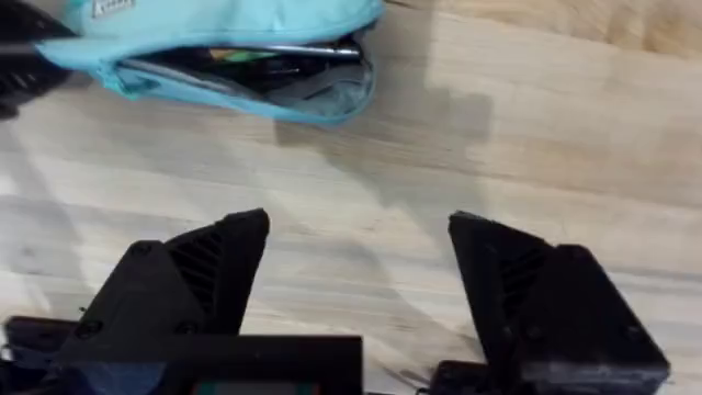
Tell me whether pixel (520, 59) is closer to the camera than pixel (238, 44). True or false? False.
Could you check which is nearer to the camera, pixel (190, 29) or pixel (465, 315)? Pixel (190, 29).
the depth at the gaping bag at (219, 22)? 23.9 cm.
How far into the scene is pixel (371, 228), counting from the camera? 41.0 cm.
how far away is pixel (238, 44) from pixel (408, 178) 20.2 cm.
